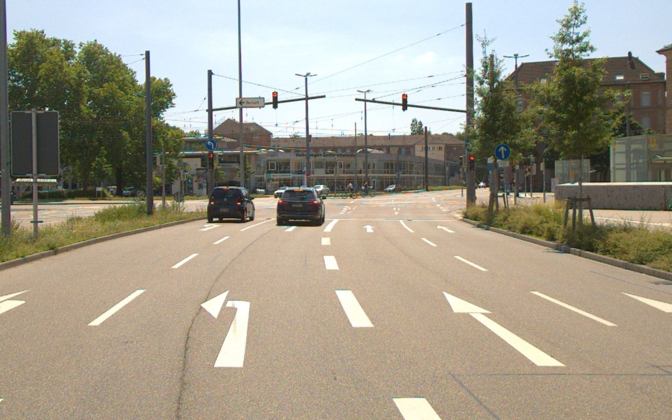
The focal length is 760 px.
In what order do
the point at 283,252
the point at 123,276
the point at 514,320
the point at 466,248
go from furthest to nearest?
1. the point at 466,248
2. the point at 283,252
3. the point at 123,276
4. the point at 514,320

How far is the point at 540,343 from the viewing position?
25.8 feet

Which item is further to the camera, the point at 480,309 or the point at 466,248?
the point at 466,248

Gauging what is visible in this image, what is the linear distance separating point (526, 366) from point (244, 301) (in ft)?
15.0

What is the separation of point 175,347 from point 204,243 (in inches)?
514

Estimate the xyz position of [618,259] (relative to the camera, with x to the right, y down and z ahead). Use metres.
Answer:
(5.93, 0.98, 16.12)

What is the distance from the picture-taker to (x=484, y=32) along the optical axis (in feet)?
105

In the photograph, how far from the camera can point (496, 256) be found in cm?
1757

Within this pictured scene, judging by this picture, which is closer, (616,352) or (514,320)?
(616,352)

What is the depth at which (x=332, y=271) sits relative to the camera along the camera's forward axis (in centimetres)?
1418

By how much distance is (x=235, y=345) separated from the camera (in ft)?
24.6

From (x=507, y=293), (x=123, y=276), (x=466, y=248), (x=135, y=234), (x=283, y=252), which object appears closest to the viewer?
(x=507, y=293)

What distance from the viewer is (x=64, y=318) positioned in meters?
8.97

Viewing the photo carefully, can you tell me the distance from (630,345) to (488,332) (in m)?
1.47

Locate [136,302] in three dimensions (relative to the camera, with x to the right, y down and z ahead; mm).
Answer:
(-2662, 1180, 10079)

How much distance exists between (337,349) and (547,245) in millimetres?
14578

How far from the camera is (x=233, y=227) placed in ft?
92.9

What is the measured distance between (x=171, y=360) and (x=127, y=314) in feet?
9.30

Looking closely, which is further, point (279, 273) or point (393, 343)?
point (279, 273)

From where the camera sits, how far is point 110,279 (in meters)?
12.7

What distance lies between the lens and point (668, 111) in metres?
58.3

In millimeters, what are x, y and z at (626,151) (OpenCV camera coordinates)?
(19317, -3696, 50904)

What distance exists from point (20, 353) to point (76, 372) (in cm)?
104
